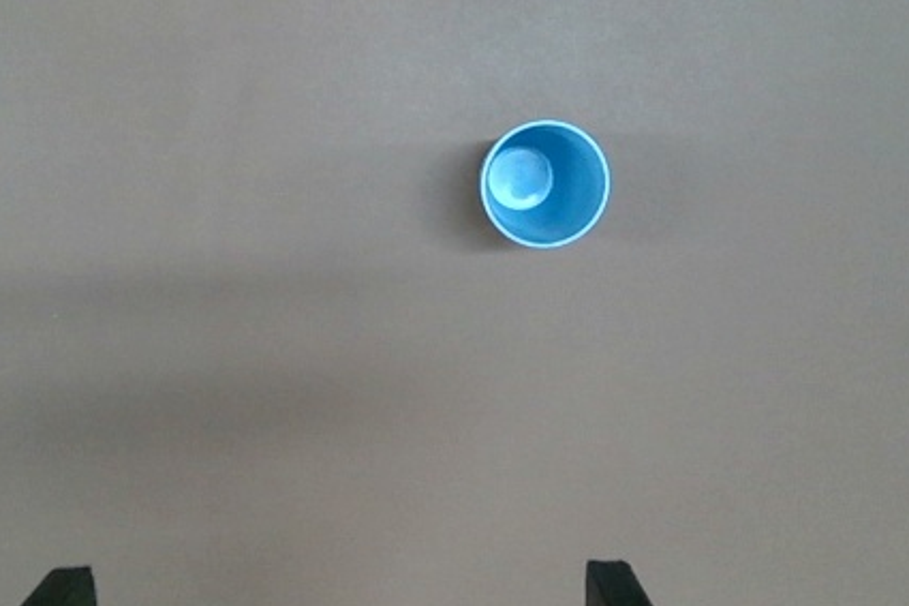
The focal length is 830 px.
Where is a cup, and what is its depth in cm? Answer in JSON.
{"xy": [546, 174], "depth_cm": 61.0}
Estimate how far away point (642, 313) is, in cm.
63.2
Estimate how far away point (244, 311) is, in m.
0.636
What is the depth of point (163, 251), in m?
0.629
